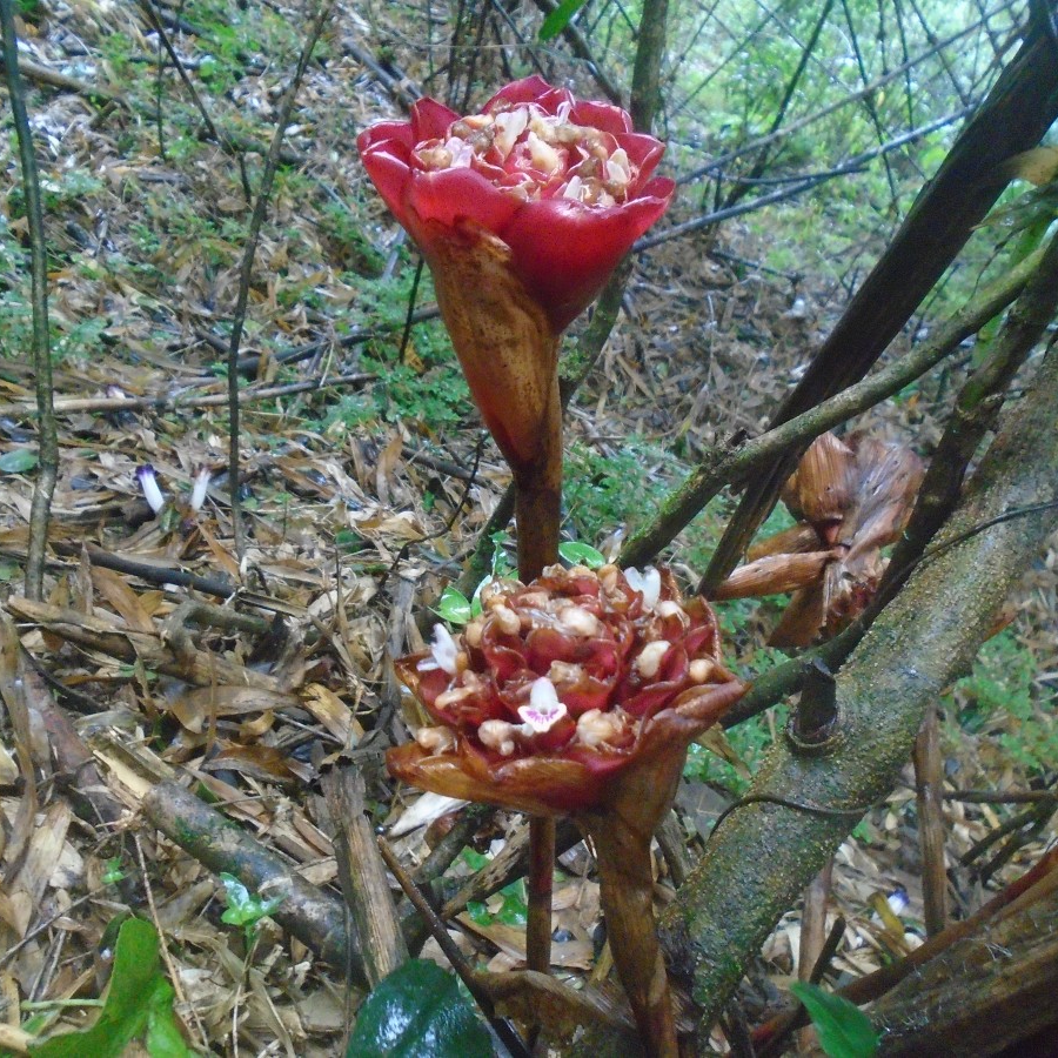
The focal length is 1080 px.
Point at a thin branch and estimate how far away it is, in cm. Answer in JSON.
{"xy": [817, 419], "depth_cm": 39.9}
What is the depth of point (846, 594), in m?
0.443
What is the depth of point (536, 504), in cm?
31.1
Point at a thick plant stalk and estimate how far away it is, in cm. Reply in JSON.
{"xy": [892, 671], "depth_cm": 34.0}
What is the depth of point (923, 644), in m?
0.346
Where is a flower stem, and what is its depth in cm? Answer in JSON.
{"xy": [530, 564], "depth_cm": 31.5}
